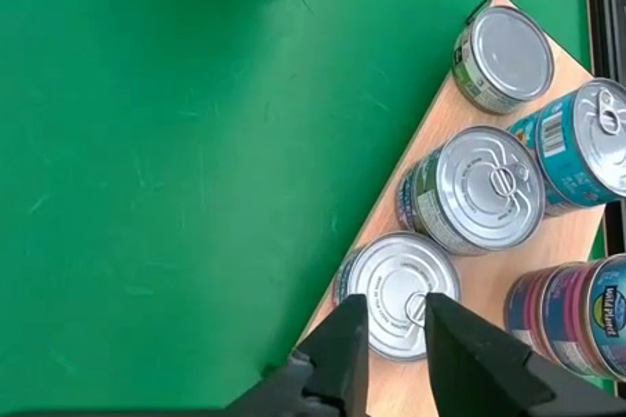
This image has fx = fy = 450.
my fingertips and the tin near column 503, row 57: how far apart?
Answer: Something like 325 millimetres.
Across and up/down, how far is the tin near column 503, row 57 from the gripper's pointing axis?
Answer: It's 115 millimetres to the right and 65 millimetres up in the gripper's frame.
